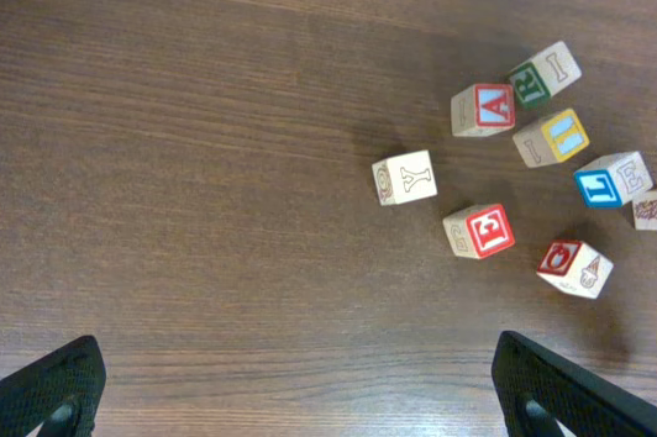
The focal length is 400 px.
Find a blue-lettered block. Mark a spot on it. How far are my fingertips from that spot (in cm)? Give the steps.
Where the fingertips would meet: at (297, 357), depth ≈ 9.5 cm
Blue-lettered block: at (611, 179), depth ≈ 28.7 cm
Ahead = object depth - fingertip depth = 28.7 - 9.5 = 19.2 cm
Right of the fingertips ≈ 22.5 cm
Down from the fingertips ≈ -6.0 cm
Total distance = sqrt(ahead^2 + right^2 + down^2) = sqrt(19.2^2 + 22.5^2 + (-6.0)^2) = 30.2 cm
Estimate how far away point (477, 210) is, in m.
0.273
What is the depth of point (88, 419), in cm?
8.9
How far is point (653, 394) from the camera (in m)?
0.322
